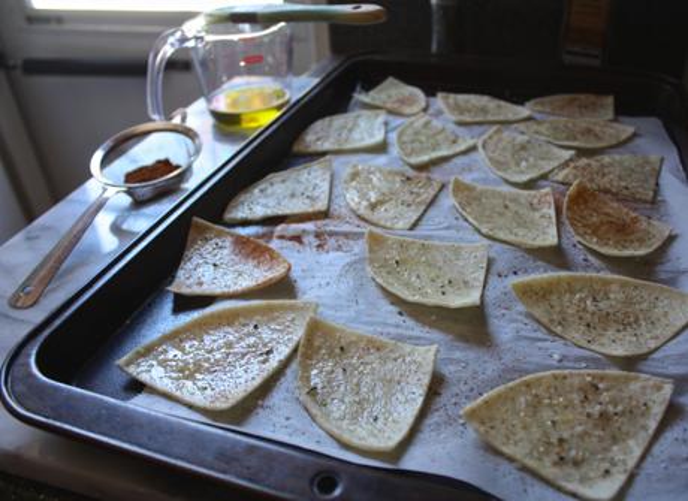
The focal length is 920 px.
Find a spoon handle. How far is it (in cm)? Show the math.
Pixel: (57, 256)
Edge pixels: (15, 307), (111, 189)
Apparent span = √((111 - 15)² + (307 - 189)²) = 152 px
Actual span ≈ 9.1 cm
Depth = focal length · actual span / apparent span = 920 · 9.1 / 152 = 55.1 cm
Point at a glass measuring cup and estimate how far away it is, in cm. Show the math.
Pixel: (229, 69)
Edge pixels: (148, 62), (290, 75)
Apparent span = √((290 - 148)² + (75 - 62)²) = 143 px
Actual span ≈ 11.2 cm
Depth = focal length · actual span / apparent span = 920 · 11.2 / 143 = 72.1 cm
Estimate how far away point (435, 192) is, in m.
0.624
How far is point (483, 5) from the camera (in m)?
0.750
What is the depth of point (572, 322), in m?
0.517
